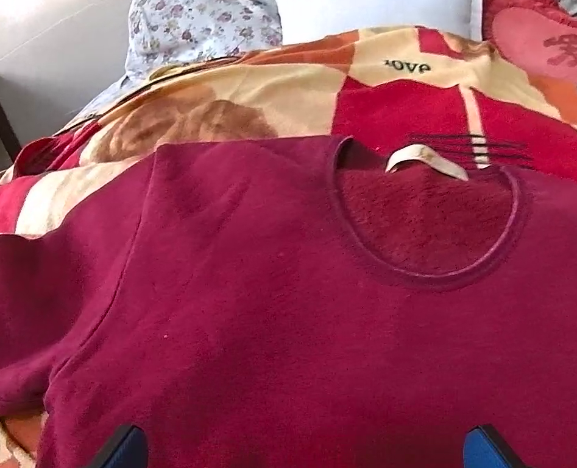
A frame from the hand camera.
1. Distance of the patterned blanket at 420,90 from the lens? Answer in a sentence.
Relative to the camera, the patterned blanket at 420,90 sits at a depth of 34.8 centimetres.
2. depth from camera for the surface at 309,151
Answer in a sentence.
The z-distance from the camera to the surface at 309,151 is 22.0 centimetres.
3. which one is more distant the surface at 480,273 or the surface at 458,424
Answer in a sentence.
Comparing the surface at 458,424 and the surface at 480,273, the more distant object is the surface at 480,273.
4. Is the surface at 323,329 in excess of 30 centimetres from the lens?
no
5. How far from the camera would you say the surface at 433,48 is? Answer in a sentence.
The scene depth at the surface at 433,48 is 40.0 centimetres.
6. Tell me which of the surface at 19,109 and the surface at 408,376 sits nearer to the lens. Answer in a sentence.
Of the two, the surface at 19,109 and the surface at 408,376, the one nearest the camera is the surface at 408,376.
7. Measure how far the patterned blanket at 420,90 and the surface at 433,48 are from each other. Reply in plain English.
Straight-line distance, the patterned blanket at 420,90 to the surface at 433,48: 10.8 centimetres.
